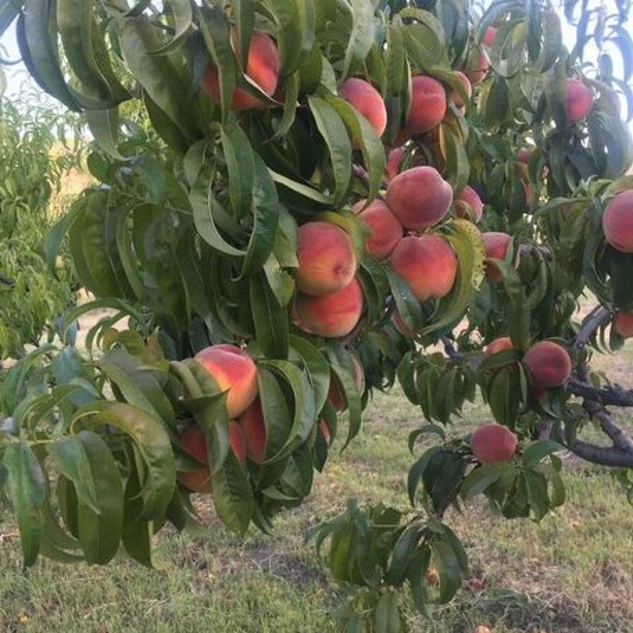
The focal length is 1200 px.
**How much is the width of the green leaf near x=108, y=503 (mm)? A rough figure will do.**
40

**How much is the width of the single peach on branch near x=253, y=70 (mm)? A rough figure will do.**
74

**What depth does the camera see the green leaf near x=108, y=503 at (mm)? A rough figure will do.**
1079

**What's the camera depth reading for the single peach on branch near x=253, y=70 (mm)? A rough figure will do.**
1190

